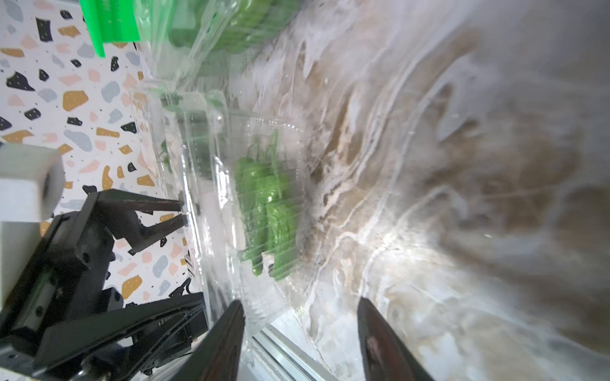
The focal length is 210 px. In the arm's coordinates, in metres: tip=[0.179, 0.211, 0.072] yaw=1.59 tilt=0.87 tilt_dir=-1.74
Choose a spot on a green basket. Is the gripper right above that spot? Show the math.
Green basket: pixel (109, 15)
Going straight down, the gripper lands at: (377, 255)
Offset right in the image: about -0.326 m
Offset up in the image: about 0.181 m
Image right, in the arm's axes = (cos(yaw), sin(yaw)) = (cos(1.59), sin(1.59)) = (-0.019, 1.000)
Image up, in the arm's axes = (-sin(yaw), cos(yaw)) = (-1.000, -0.019)
Move = offset right * image right + offset up * image up = -0.326 * (-0.019, 1.000) + 0.181 * (-1.000, -0.019) = (-0.175, -0.329) m
Goal = tip + move = (0.179, 0.211) + (-0.175, -0.329) = (0.004, -0.118) m
Distance to move = sqrt((-0.175)^2 + (-0.329)^2) = 0.373 m
Lined up (within 0.02 m)? 0.373 >= 0.02, so no
